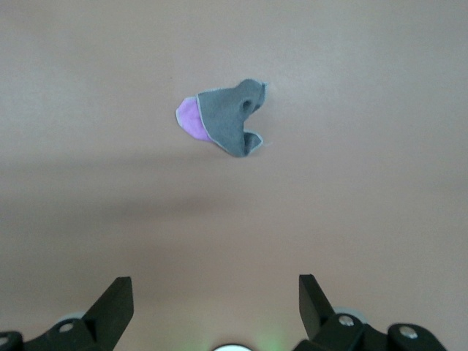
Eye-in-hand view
Quick one: fingertip distance to the towel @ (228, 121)? Answer in a sentence.
The fingertips are 0.433 metres from the towel.
